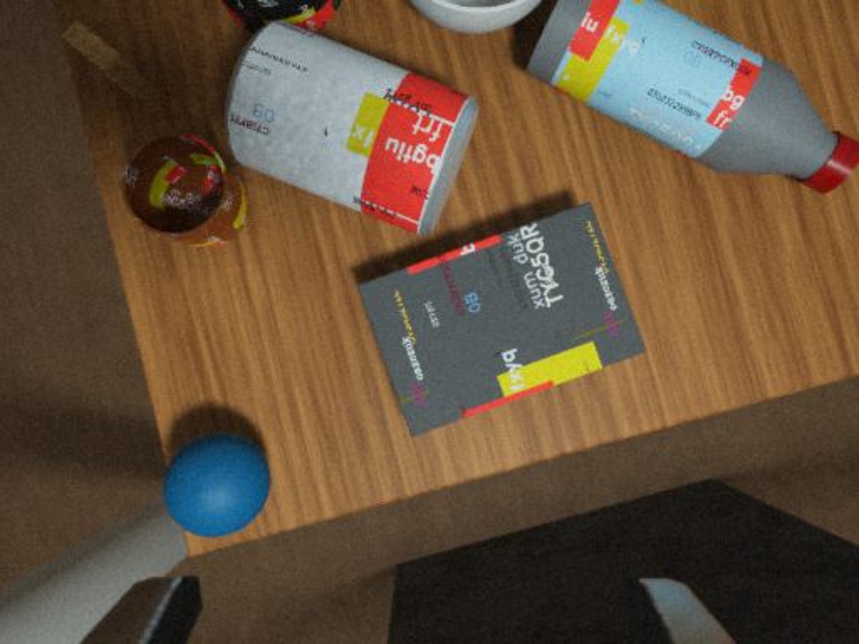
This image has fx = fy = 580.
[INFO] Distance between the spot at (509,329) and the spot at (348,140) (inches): 4.9
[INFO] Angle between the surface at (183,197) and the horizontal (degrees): 0
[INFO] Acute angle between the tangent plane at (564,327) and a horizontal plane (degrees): 0
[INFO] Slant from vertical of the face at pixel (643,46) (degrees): 74
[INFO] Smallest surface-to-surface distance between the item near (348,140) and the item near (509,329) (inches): 0.5
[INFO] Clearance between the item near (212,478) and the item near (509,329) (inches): 3.0
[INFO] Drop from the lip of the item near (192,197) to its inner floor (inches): 1.6
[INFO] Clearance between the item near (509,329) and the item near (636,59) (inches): 1.9
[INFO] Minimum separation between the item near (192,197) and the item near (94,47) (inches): 1.5
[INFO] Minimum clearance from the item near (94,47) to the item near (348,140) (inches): 2.5
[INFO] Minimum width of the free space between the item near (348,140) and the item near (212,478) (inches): 5.2
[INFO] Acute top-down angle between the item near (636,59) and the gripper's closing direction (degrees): 27
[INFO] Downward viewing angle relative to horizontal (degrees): 87
